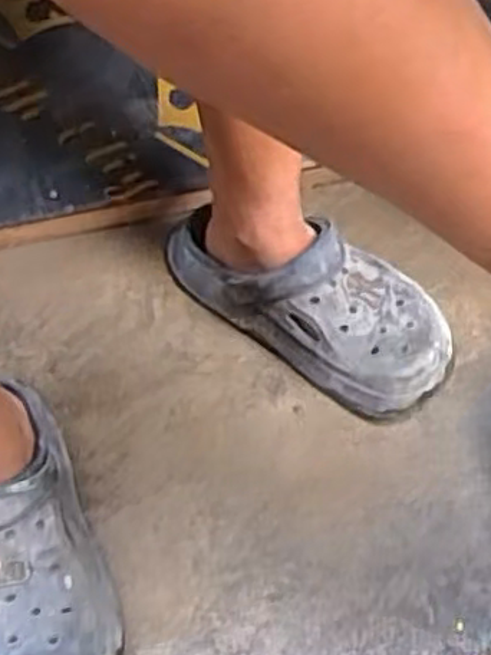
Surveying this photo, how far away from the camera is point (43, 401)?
2.516 ft

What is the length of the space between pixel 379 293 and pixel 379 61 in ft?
1.64

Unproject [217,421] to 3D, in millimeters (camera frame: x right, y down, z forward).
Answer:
(-23, 81, 758)

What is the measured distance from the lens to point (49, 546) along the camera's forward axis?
24.85 inches

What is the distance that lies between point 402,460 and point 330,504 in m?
0.07

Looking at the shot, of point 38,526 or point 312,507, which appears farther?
point 312,507

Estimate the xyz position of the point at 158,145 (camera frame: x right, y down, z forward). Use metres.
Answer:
(-0.082, -0.172, 0.872)

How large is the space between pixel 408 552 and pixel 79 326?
35.9 centimetres

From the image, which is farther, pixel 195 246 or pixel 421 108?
pixel 195 246

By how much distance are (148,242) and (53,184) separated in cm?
10.1

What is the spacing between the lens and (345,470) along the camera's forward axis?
719 mm

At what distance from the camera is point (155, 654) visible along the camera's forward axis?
64.0 cm

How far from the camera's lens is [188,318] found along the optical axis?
2.703 feet

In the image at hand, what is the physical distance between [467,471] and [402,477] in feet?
0.17

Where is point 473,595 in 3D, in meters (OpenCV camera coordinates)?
(0.171, 0.202, 0.651)

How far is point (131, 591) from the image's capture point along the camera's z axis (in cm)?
66.9

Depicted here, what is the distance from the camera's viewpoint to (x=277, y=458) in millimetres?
729

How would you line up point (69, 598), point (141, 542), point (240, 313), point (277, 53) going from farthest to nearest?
point (240, 313) > point (141, 542) > point (69, 598) > point (277, 53)

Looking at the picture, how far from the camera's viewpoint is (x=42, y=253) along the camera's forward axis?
0.88 meters

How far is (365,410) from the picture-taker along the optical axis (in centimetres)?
72.9

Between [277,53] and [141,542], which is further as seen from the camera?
[141,542]

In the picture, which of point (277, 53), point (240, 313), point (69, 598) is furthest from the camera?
point (240, 313)
